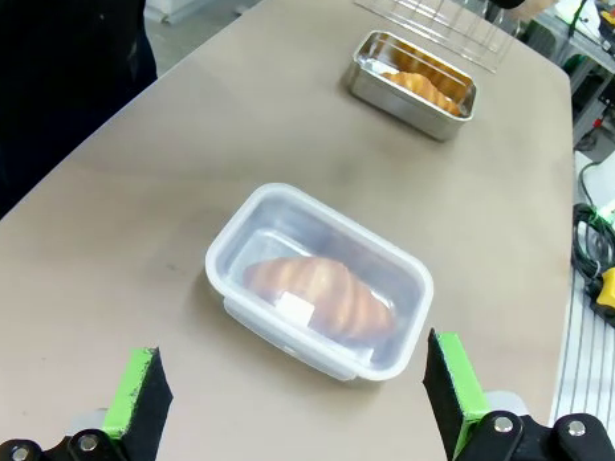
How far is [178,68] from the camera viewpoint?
60.7cm

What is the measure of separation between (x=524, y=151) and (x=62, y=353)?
2.303 ft

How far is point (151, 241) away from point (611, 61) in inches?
73.44

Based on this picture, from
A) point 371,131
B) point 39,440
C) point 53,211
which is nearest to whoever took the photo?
point 39,440

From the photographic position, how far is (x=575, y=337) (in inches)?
28.26

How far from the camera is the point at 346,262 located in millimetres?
477

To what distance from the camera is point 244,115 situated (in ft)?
1.927

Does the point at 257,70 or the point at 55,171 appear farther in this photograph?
the point at 257,70

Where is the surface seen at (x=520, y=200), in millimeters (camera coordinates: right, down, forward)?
(308, -41, 649)

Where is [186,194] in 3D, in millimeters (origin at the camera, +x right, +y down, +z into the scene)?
(-128, -38, 497)

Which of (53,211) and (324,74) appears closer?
(53,211)

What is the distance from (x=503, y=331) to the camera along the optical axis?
0.512 m

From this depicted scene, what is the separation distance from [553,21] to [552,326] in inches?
60.88

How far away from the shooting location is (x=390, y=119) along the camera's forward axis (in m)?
0.662

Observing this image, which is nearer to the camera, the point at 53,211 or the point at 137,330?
the point at 137,330

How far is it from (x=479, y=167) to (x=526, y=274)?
0.176 m

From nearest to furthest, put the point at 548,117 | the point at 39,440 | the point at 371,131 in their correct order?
the point at 39,440, the point at 371,131, the point at 548,117

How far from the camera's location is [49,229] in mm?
426

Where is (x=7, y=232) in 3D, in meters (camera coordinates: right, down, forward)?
(-0.294, 0.004, 0.409)

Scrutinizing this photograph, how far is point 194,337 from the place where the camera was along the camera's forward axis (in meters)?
0.413

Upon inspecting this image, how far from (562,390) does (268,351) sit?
50.9 cm

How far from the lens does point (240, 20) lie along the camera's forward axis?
0.707m

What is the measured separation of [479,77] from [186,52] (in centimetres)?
161.0
